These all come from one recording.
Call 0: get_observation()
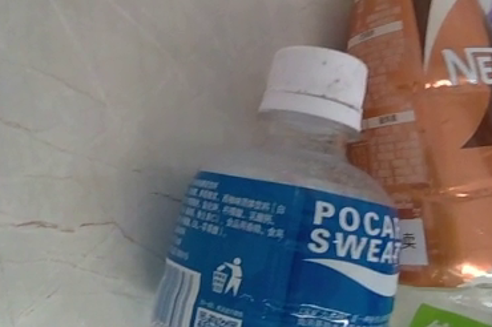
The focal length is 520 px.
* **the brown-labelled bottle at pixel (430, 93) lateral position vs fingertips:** Right: 6.1 centimetres.
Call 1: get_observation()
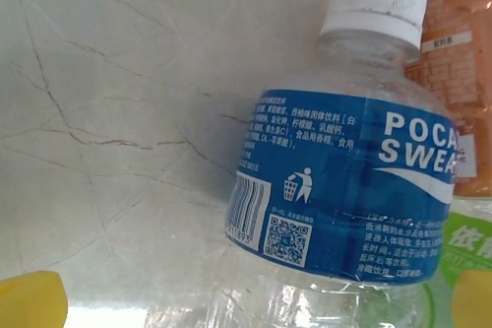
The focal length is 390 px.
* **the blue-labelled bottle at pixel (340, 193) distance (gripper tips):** 3.1 centimetres.
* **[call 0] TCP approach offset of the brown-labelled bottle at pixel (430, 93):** 8.2 centimetres.
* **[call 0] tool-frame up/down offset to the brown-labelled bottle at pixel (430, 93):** Up: 0.4 centimetres.
